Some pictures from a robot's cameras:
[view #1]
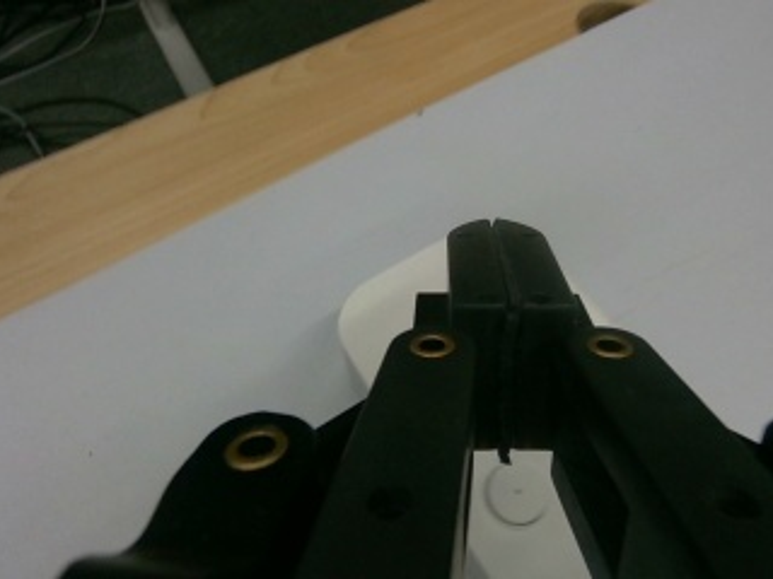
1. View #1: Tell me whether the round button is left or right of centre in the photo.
Right
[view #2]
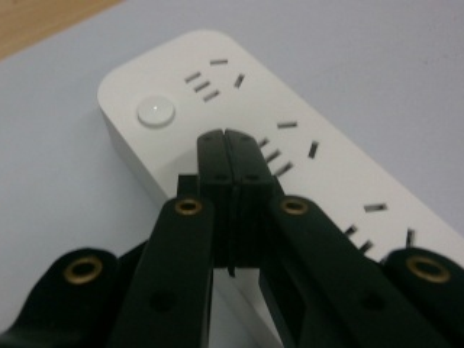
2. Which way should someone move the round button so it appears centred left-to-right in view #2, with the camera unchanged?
Right
